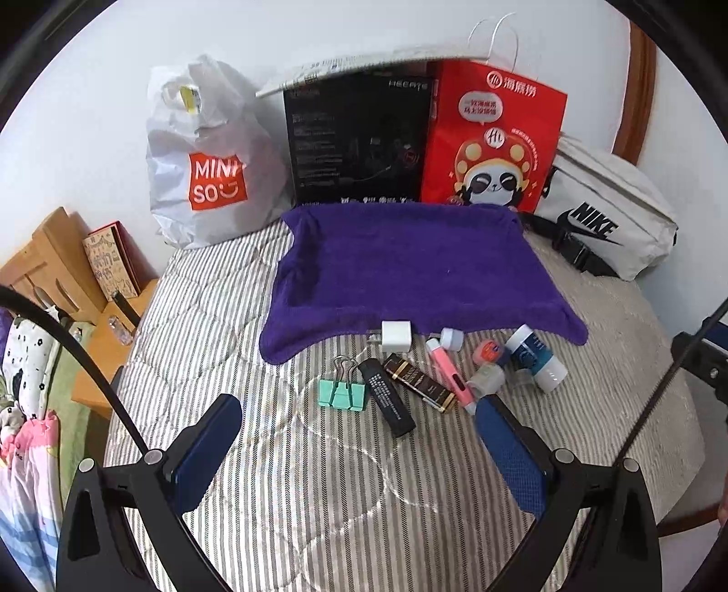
(1) Calculate the distance from the surface at (x=284, y=122) to the surface at (x=466, y=353). Use metres. Just the number.
Solution: 0.404
(2) i need the depth for the surface at (x=365, y=273)
Use metres. Just the number.
Solution: 0.351
(3) Estimate depth: the surface at (x=284, y=122). Use metres. Just the number.
Solution: 0.335
(4) Looking at this photo, is the surface at (x=183, y=323) farther from the camera than the surface at (x=421, y=166)?
Solution: No
